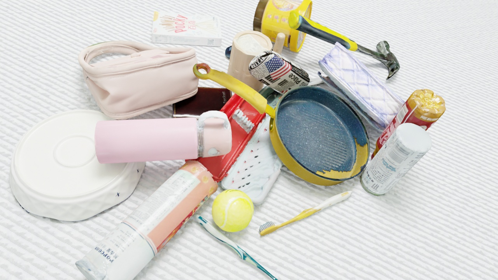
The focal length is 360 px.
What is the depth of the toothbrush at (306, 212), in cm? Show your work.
Opposite edges: (259, 231), (351, 191)
Real span across the line of sight ≈ 17.0 cm
Span in the image = √((351 − 259)² + (231 − 191)²) = 100 px
Depth = focal length × real span ÷ span in the image = 360 × 17.0 ÷ 100 = 61.2 cm
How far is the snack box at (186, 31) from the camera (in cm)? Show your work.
Opposite edges: (152, 26), (221, 32)
Real span across the line of sight ≈ 16.1 cm
Span in the image = √((221 − 152)² + (32 − 26)²) = 69 px
Depth = focal length × real span ÷ span in the image = 360 × 16.1 ÷ 69 = 84.0 cm
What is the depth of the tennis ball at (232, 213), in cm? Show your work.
Opposite edges: (232, 189), (232, 232)
Real span across the line of sight ≈ 6.6 cm
Span in the image = 232 − 189 = 43 px
Depth = focal length × real span ÷ span in the image = 360 × 6.6 ÷ 43 = 55.3 cm
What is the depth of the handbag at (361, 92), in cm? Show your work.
Opposite edges: (325, 55), (393, 118)
Real span across the line of sight ≈ 18.8 cm
Span in the image = √((393 − 325)² + (118 − 55)²) = 93 px
Depth = focal length × real span ÷ span in the image = 360 × 18.8 ÷ 93 = 72.8 cm
